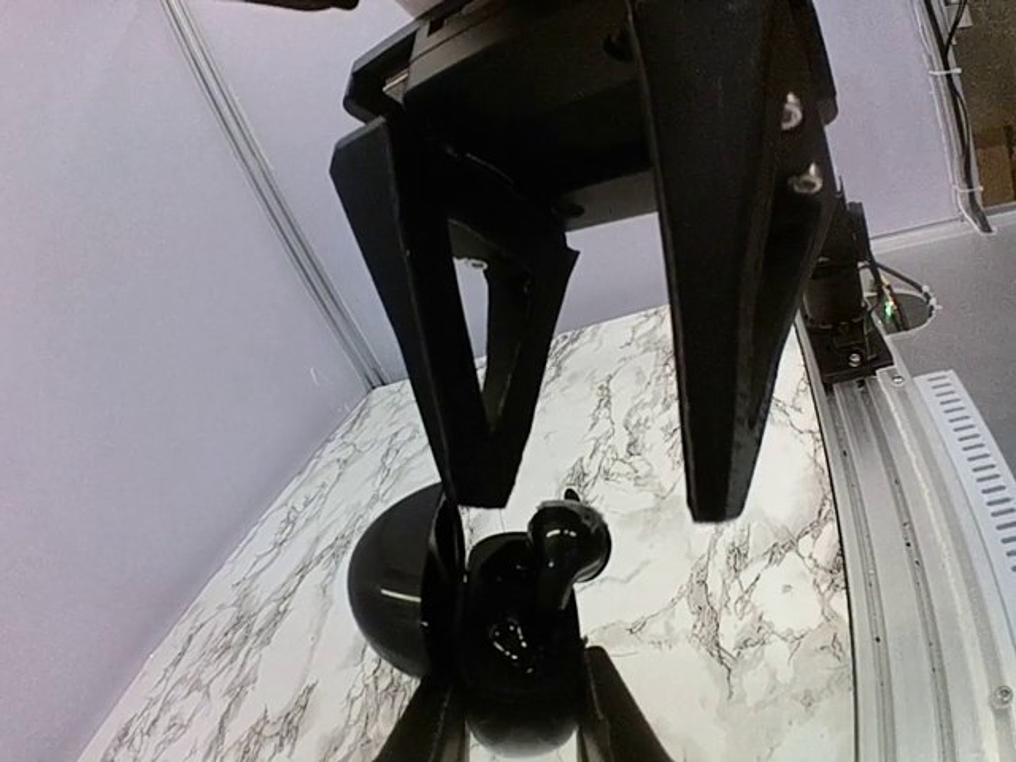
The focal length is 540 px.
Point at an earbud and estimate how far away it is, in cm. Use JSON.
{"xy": [569, 535], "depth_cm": 8.9}
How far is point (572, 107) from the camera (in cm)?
9.7
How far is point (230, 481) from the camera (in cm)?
70.1
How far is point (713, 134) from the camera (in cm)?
6.0
